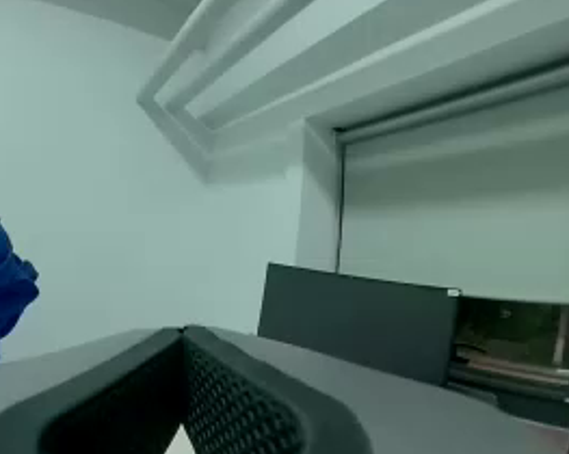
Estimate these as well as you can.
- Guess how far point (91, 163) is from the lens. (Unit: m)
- 1.454 m
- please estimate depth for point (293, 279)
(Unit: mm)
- 1028 mm
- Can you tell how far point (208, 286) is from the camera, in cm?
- 181.4 cm
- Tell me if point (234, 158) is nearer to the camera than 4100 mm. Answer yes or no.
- yes
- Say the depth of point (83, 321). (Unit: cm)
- 139.4 cm
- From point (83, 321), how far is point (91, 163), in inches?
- 32.1 in
